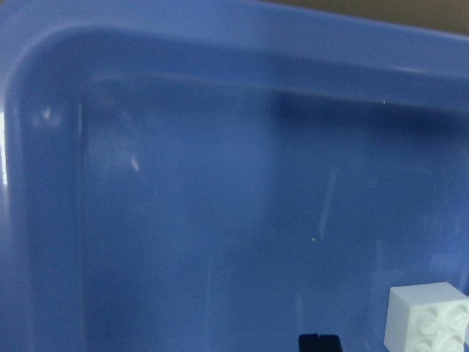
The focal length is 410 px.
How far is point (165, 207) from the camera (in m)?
0.162
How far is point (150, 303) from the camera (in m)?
0.171
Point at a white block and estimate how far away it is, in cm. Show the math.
Position in the image: (428, 314)
Endpoints: (387, 320), (465, 328)
Size in pixels = sqrt((465 - 387)^2 + (328 - 320)^2) = 78 px
True size ≈ 3.6 cm
Depth = focal length * true size / size in pixels = 410 * 3.6 / 78 = 18.9 cm
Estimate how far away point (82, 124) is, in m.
0.145
